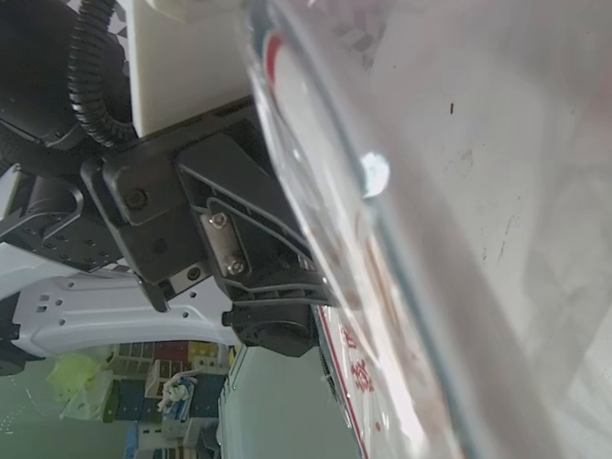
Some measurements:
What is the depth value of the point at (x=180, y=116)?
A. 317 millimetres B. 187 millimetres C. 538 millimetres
B. 187 millimetres
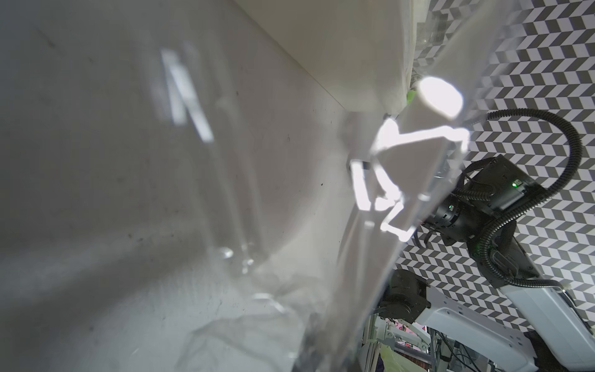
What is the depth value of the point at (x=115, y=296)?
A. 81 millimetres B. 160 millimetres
A. 81 millimetres
